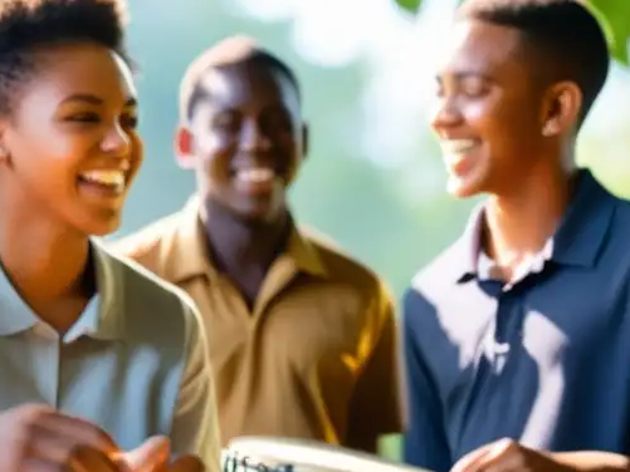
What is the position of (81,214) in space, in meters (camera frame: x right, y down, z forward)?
(-0.42, -0.04, 2.97)

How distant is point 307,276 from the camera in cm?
416

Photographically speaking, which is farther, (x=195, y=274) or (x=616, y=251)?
(x=195, y=274)

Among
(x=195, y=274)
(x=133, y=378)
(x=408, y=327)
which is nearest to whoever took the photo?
(x=133, y=378)

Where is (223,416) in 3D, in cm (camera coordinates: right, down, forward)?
(-22, 43, 400)

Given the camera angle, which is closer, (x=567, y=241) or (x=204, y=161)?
(x=567, y=241)

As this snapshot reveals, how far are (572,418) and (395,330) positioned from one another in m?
1.17

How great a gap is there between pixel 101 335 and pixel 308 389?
115cm

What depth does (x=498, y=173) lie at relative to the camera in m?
3.34

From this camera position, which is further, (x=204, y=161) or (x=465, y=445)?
(x=204, y=161)

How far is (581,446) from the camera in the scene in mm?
3117

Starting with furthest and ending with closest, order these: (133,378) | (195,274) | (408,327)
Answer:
(195,274) > (408,327) > (133,378)

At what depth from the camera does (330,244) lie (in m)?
4.33

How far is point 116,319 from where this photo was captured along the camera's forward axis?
297 cm

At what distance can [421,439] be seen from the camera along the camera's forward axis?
134 inches

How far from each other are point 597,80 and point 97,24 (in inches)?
44.1

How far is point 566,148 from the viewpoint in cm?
342

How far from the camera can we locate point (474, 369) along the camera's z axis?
3.28m

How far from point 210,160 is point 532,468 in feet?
5.54

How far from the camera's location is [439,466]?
339 cm

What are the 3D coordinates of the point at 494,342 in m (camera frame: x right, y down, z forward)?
(0.35, 0.21, 3.26)

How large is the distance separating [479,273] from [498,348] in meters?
0.19

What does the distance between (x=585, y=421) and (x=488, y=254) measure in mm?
464
